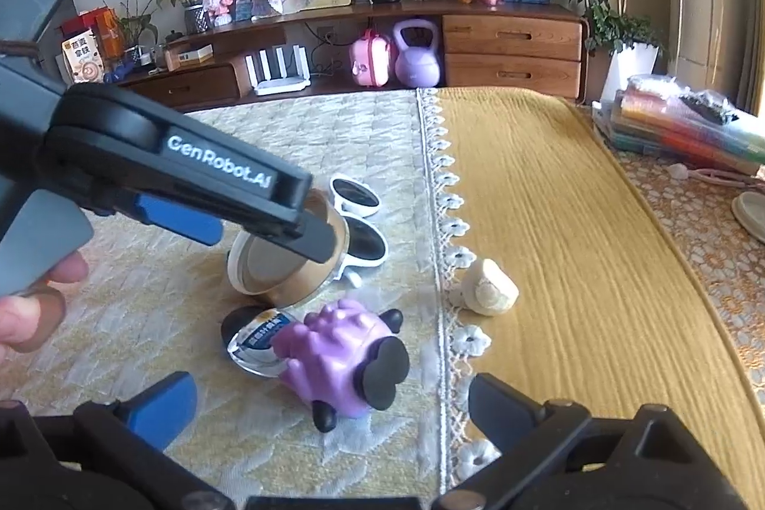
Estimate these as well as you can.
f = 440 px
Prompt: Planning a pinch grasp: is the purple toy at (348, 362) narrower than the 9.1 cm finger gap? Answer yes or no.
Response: yes

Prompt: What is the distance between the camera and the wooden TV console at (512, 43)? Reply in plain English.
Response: In this image, the depth of the wooden TV console at (512, 43) is roughly 128.4 cm.

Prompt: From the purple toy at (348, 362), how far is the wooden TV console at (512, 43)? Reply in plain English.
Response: Taking depth into account, the purple toy at (348, 362) and the wooden TV console at (512, 43) are 151.6 cm apart.

